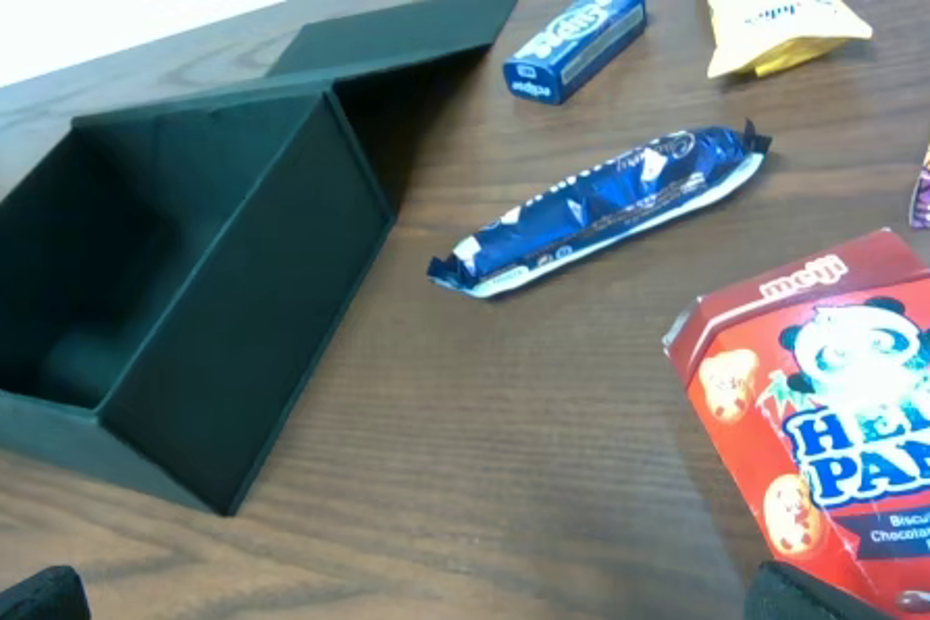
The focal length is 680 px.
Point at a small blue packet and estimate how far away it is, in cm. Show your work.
Location: (664, 179)
Edge pixels: (431, 280), (766, 136)
Span in pixels = √((766 − 431)² + (280 − 136)²) = 365 px
True span ≈ 14.8 cm
Depth = focal length × true span ÷ span in pixels = 680 × 14.8 ÷ 365 = 27.6 cm
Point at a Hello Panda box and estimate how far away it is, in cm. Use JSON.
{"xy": [895, 435], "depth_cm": 16.4}
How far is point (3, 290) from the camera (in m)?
0.360
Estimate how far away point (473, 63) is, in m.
0.434
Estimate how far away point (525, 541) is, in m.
0.228
